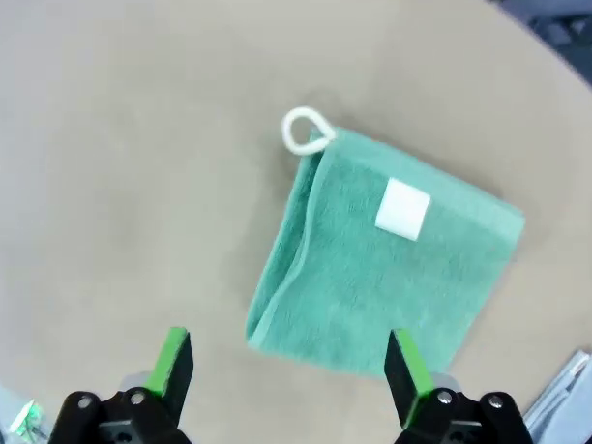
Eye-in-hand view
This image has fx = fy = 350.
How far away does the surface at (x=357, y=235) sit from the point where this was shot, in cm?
Approx. 22.3 centimeters.
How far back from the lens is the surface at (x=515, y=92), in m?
Approx. 0.214 meters.
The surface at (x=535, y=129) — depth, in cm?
Approx. 22.2 centimeters.
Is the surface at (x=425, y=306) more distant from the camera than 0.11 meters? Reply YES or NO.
YES.
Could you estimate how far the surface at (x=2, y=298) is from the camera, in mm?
Approx. 278 millimeters.
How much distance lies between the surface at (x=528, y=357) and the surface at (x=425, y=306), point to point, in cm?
Approx. 17.7 centimeters.
